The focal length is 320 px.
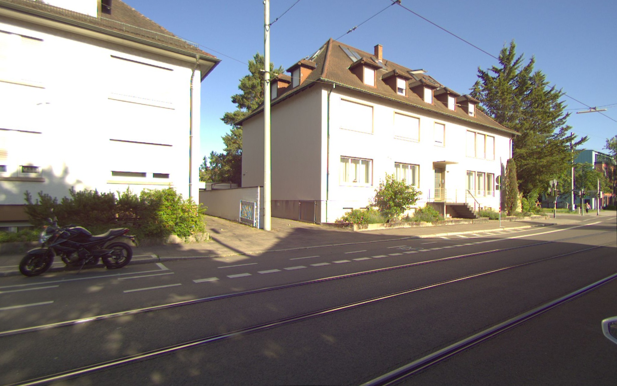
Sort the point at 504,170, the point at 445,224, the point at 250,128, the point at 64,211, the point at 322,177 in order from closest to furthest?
the point at 64,211
the point at 322,177
the point at 445,224
the point at 250,128
the point at 504,170

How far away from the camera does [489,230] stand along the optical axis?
17007 mm

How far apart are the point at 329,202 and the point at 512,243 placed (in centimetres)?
876

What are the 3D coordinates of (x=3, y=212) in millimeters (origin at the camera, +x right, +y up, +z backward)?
(-9661, -524, -9935)

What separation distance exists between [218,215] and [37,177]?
973 centimetres

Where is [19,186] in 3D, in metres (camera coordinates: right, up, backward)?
(-9.32, 0.27, -10.11)

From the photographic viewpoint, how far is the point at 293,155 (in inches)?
755

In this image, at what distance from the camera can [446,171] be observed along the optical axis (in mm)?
23871

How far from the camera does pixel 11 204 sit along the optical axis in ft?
33.0

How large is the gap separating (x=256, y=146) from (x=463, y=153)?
16.3m

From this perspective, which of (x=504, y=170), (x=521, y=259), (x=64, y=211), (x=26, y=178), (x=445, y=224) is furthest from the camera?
(x=504, y=170)

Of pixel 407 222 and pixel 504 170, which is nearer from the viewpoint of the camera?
pixel 407 222

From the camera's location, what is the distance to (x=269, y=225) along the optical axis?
15306mm

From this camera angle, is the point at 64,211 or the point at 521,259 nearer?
the point at 521,259

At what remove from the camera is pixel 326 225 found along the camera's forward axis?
1640 cm

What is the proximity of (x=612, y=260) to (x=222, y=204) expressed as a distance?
16.7 meters

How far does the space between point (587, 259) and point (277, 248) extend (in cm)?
853

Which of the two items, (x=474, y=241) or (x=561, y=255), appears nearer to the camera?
(x=561, y=255)

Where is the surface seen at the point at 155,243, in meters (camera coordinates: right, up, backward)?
(-5.16, -1.52, -10.46)

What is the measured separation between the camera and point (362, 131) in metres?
18.8

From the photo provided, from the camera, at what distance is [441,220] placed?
20.1 meters

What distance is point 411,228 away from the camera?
647 inches

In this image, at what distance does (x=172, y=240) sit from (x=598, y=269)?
11.8 m
